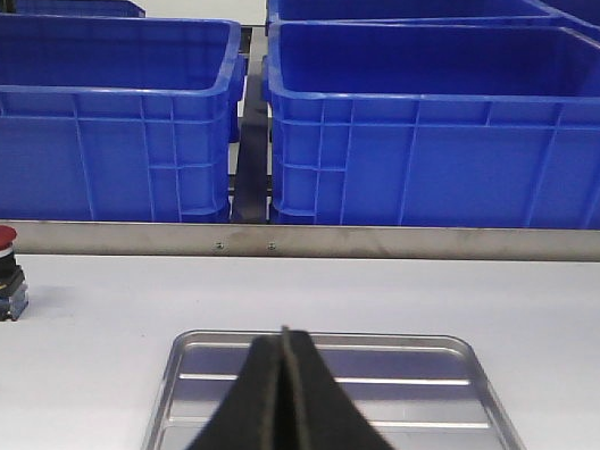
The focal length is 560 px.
Question: Is the spot at (40, 106) less than 400 mm away from where the picture was taken? True or false?
Answer: false

Question: Distance of the spot at (181, 242) relative to the spot at (444, 203) in mm? Digits only.
Answer: 285

Question: Tell me how far into the scene the spot at (118, 100) sits, measured from the camera. Report lengths in mm. Digits only.
Answer: 526

